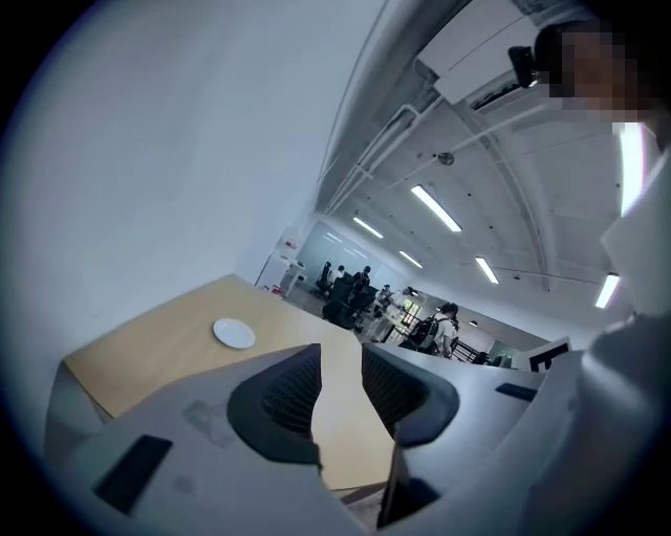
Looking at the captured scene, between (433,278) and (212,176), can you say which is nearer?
(212,176)

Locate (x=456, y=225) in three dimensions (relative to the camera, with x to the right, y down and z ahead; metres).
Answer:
(1.934, -0.693, 2.179)

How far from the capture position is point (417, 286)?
476.0cm

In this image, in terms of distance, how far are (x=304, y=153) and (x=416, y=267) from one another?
15.791 ft

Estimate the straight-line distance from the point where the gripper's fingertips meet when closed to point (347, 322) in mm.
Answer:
2641

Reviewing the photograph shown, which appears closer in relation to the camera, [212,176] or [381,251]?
[212,176]

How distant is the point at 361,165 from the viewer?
216.0cm

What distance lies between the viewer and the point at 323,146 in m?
1.179

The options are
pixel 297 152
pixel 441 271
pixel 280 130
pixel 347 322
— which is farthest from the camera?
pixel 441 271

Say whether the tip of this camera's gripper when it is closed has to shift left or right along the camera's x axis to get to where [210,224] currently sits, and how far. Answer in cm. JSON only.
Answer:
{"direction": "left", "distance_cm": 45.4}

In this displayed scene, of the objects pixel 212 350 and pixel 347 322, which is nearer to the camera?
pixel 212 350

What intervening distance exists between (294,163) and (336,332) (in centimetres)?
114.3

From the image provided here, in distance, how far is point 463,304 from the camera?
396.1cm

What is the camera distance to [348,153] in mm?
2915

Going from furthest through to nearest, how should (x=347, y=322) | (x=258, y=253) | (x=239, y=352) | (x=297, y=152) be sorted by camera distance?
(x=347, y=322), (x=258, y=253), (x=297, y=152), (x=239, y=352)

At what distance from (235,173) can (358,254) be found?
4.426 meters

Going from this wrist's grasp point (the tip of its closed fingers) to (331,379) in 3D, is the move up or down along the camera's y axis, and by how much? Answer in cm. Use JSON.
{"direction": "down", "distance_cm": 38.2}

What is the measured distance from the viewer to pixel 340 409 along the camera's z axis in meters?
0.405

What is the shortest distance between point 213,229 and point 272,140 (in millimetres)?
408

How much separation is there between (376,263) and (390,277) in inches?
25.18

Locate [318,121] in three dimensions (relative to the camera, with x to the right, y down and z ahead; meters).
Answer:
(-0.112, -0.852, 0.723)

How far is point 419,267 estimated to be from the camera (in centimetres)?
478.2

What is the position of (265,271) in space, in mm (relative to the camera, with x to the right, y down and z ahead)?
(-955, 48, 2006)

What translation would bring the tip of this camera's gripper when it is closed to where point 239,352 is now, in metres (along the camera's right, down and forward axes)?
(-0.317, 0.214, 0.310)

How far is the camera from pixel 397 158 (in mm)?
2547

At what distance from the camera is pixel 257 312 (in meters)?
0.711

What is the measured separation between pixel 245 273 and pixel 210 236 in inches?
35.63
